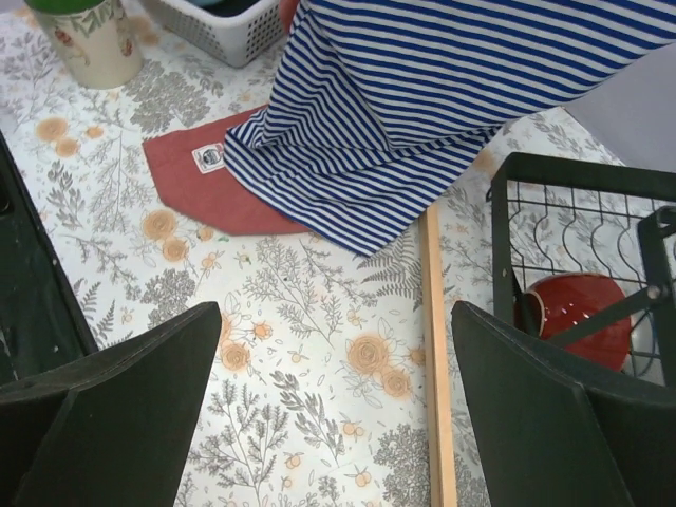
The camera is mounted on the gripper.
Q: Which way is the red mug located at [562, 300] from the fingertips, left or right, and how far (centimeters)?
A: About 21.1 cm right.
Q: Which way is the fabric located at [393, 90] from the fingertips, left or right, and how far (centimeters)?
A: About 5.0 cm right.
Q: Which way is the flowered table cover located at [313, 421] from the fingertips, left or right, and how far (centimeters)?
A: About 2.4 cm left.
Q: What's the approach-axis offset to the red mug located at [562, 300] from the fingertips (centimeters)?
A: Roughly 13.8 cm.
